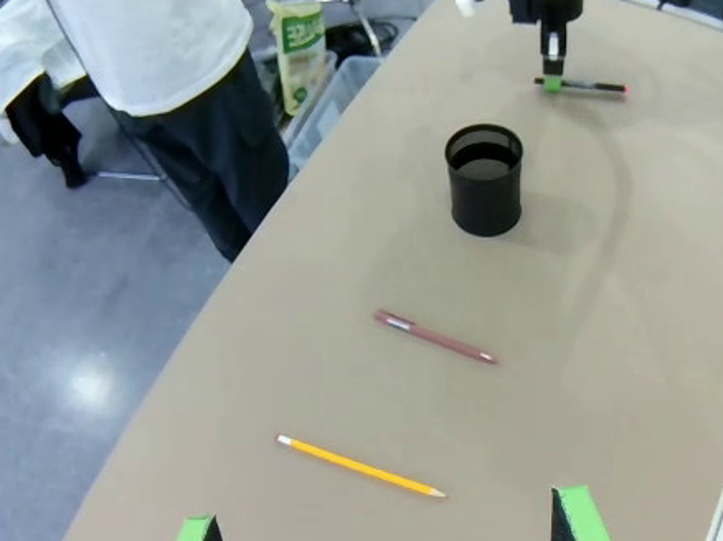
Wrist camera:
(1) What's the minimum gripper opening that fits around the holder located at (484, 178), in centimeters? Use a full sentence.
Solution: The width across the holder located at (484, 178) works out to 8 centimeters.
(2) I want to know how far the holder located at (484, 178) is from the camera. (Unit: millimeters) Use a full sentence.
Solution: The estimated depth of the holder located at (484, 178) from the camera is 586 millimeters.
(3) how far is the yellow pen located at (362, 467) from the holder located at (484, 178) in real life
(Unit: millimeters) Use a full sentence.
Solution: Measured point to point, the holder located at (484, 178) and the yellow pen located at (362, 467) are 315 millimeters apart.
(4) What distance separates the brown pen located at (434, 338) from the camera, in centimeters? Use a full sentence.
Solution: The range from the camera to the brown pen located at (434, 338) is 63 centimeters.
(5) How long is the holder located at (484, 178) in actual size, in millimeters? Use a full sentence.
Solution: Tip to tip, the holder located at (484, 178) measures about 127 millimeters.
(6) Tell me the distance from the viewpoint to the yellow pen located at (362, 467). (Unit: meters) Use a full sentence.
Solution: The camera is separated from the yellow pen located at (362, 467) by 0.58 meters.
